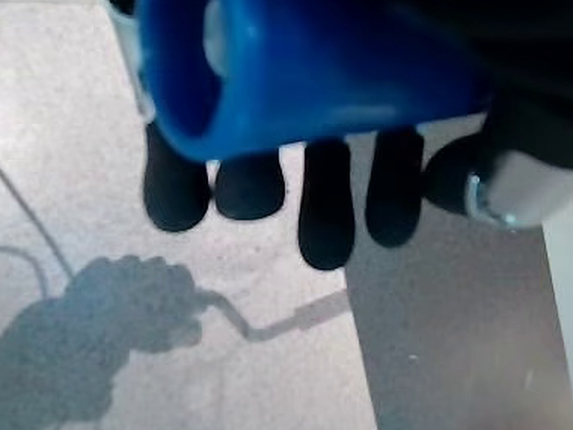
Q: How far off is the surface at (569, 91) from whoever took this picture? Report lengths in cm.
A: It's 6cm away.
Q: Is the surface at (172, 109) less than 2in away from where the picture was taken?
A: No
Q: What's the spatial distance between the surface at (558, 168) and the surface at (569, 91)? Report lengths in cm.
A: That's roughly 2cm.
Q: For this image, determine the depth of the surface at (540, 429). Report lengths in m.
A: About 0.63m from the camera.
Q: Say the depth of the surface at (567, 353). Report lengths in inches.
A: 16in from the camera.
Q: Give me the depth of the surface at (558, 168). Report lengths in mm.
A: I'd estimate 80mm.
